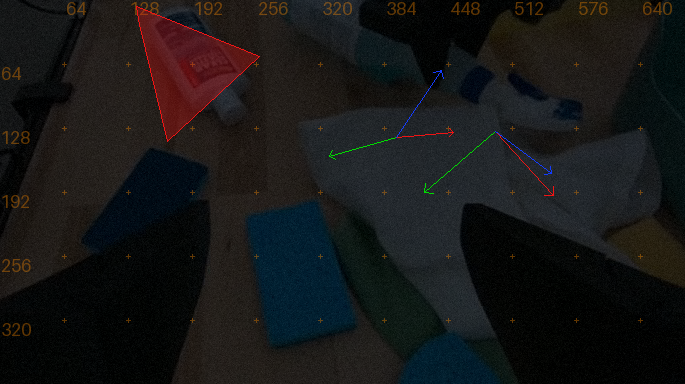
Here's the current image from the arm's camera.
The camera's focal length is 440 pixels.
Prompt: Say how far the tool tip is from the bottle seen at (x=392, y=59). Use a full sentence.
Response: The distance separating the bottle seen at (x=392, y=59) from the fingertips is 32.2 cm.

